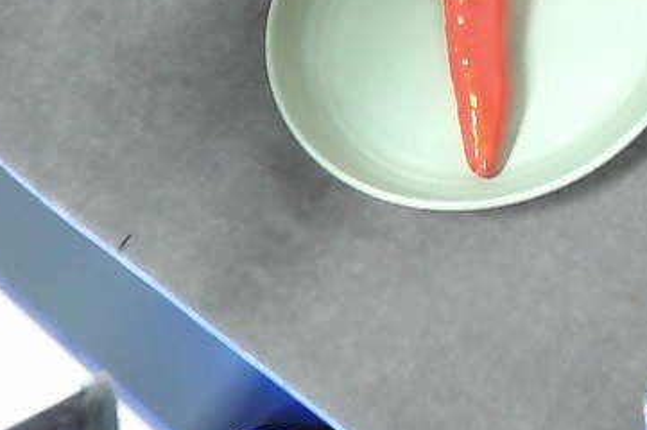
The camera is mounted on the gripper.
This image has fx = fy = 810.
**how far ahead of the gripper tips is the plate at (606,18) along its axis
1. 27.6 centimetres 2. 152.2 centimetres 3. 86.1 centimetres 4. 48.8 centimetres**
1

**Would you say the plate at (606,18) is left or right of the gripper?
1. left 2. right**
2

